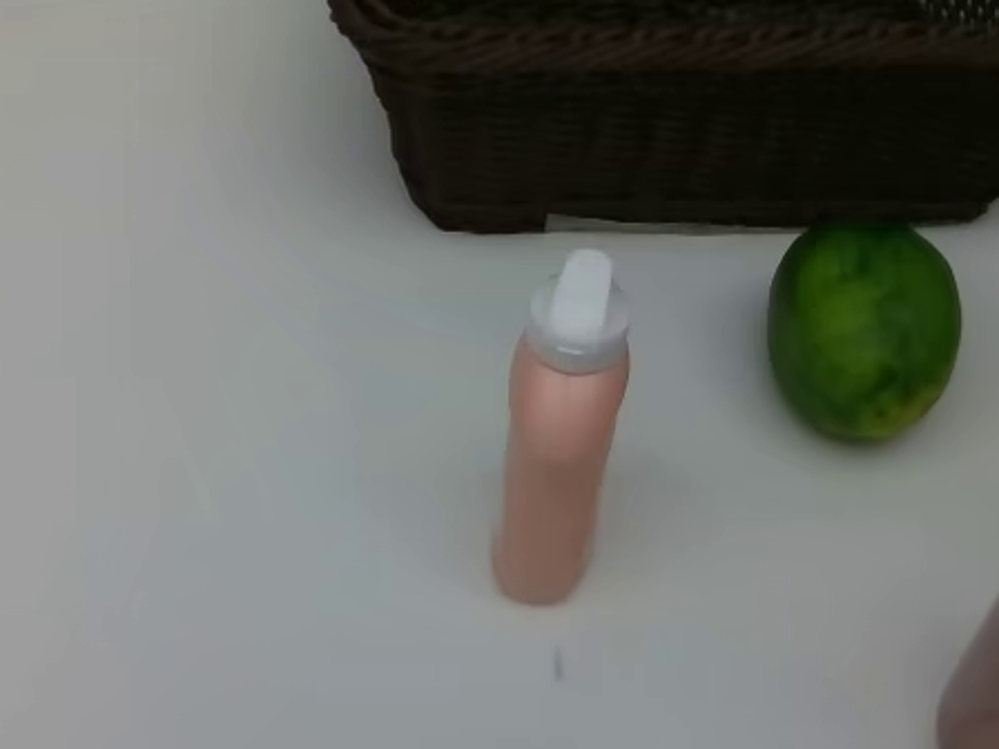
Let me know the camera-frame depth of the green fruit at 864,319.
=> 17.4 inches.
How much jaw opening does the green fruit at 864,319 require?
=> 2.4 inches.
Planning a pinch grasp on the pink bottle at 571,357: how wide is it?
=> 1.1 inches.
